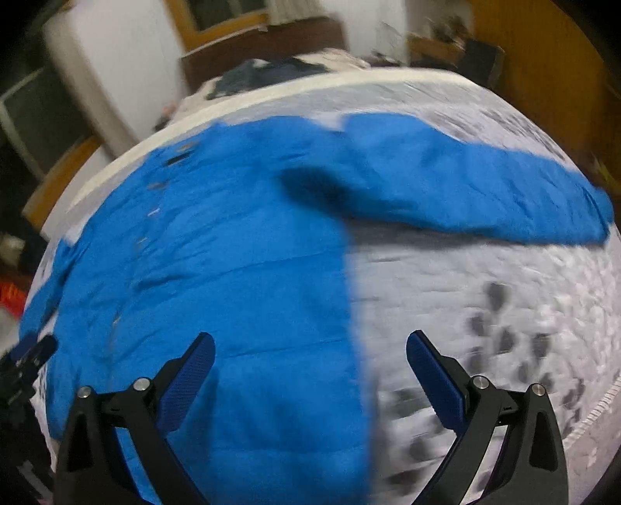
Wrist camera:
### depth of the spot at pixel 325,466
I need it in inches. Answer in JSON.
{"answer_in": 3.7}

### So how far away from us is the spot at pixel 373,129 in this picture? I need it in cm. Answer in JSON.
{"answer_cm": 20.1}

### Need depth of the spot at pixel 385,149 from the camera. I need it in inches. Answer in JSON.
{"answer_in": 7.5}

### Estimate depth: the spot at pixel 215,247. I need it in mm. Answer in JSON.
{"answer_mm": 187}

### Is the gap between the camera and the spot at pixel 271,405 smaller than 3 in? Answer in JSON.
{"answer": false}

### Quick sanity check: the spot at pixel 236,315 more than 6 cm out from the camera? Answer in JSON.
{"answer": true}

